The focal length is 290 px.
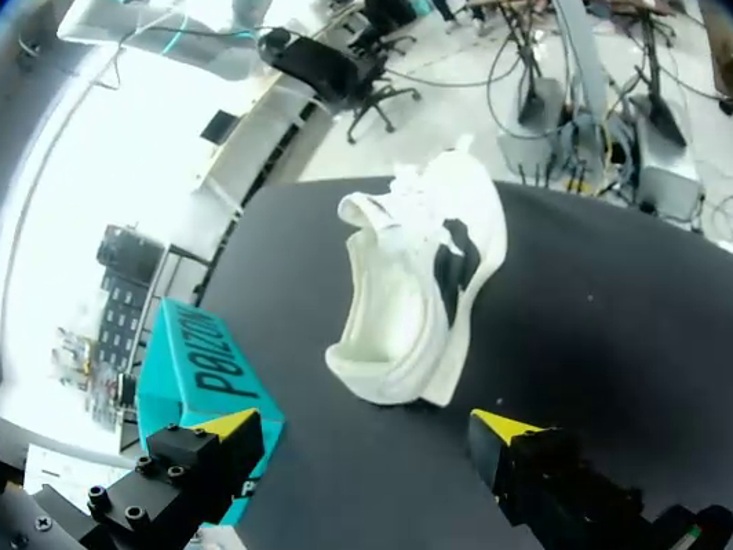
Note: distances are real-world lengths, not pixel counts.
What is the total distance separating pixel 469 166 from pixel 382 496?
1.214 ft

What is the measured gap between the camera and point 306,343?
414mm

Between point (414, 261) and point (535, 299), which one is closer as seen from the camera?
point (414, 261)

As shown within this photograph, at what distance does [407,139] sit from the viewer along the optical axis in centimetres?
175.3

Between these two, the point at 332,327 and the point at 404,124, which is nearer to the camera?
the point at 332,327

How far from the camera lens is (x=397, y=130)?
1.875m

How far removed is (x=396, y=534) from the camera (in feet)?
0.698

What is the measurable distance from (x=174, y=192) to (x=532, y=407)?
3135mm

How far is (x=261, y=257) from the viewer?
62.7 cm

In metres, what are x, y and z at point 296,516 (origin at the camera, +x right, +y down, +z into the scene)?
(-0.099, 0.331, 0.293)

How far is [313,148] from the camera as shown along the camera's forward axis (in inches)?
103.19

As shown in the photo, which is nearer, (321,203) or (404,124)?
(321,203)

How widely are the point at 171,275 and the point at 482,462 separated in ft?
10.494

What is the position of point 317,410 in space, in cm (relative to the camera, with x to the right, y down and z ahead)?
(-6.5, 17.7, 35.1)

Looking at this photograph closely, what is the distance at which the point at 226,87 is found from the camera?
2.367 m

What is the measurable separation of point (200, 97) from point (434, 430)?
3.331 meters

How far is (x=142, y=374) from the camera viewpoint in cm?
53.7
